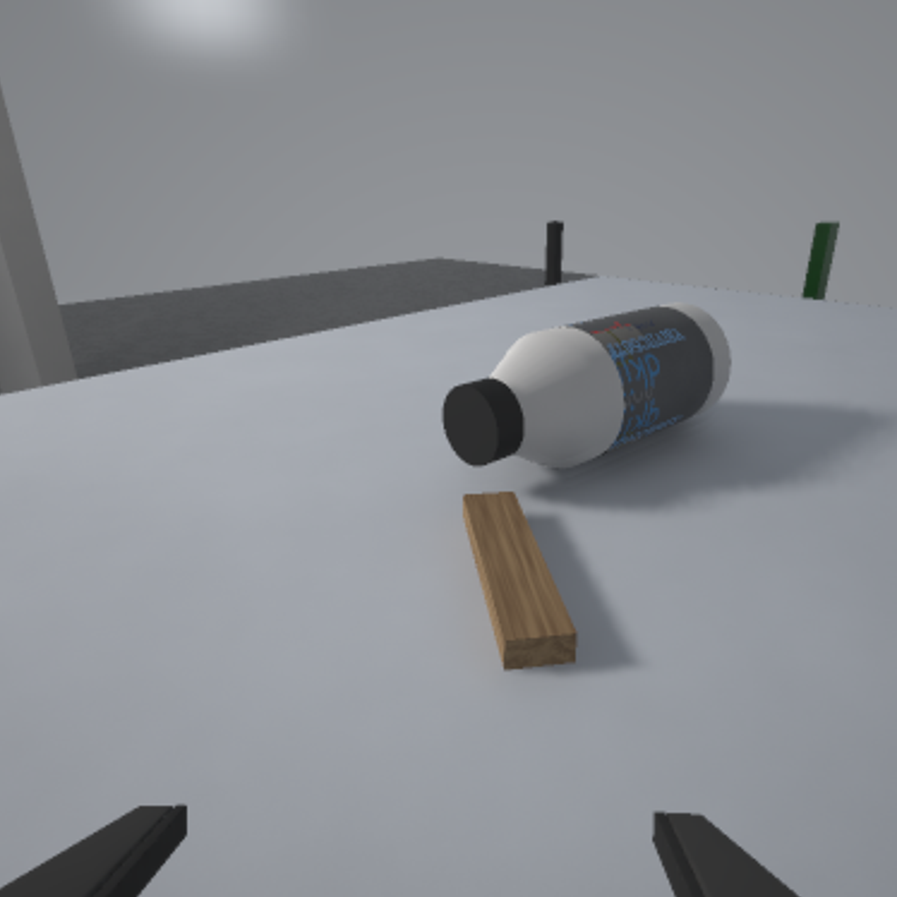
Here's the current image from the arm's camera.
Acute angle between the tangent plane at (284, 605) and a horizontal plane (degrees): 0
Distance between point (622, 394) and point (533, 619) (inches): 4.5
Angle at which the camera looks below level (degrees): 22
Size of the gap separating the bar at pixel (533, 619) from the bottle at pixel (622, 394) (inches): 0.4
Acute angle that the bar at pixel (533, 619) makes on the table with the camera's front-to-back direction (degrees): 5
